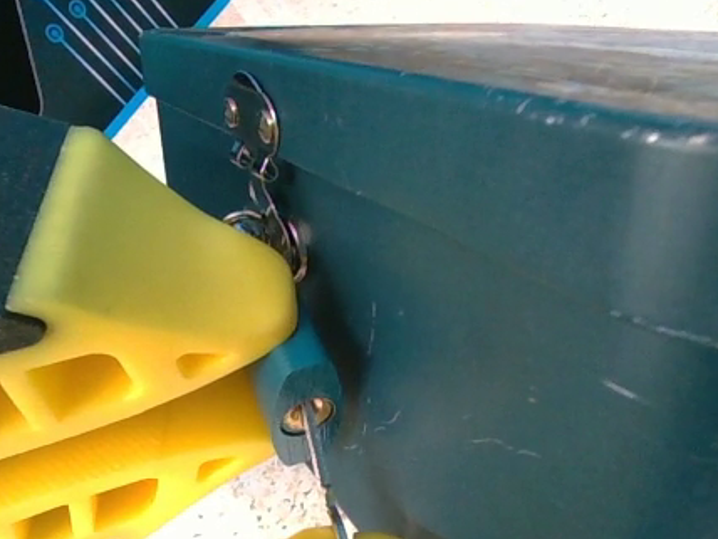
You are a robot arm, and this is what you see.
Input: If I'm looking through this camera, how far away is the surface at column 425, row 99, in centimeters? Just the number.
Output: 6.6
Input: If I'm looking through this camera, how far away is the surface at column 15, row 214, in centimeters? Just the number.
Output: 7.6
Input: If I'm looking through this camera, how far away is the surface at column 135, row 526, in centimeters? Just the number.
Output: 10.1
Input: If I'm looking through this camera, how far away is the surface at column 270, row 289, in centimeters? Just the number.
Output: 9.1
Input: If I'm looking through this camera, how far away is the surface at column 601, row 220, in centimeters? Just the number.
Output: 5.1
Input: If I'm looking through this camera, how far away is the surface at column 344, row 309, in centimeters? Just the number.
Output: 9.6
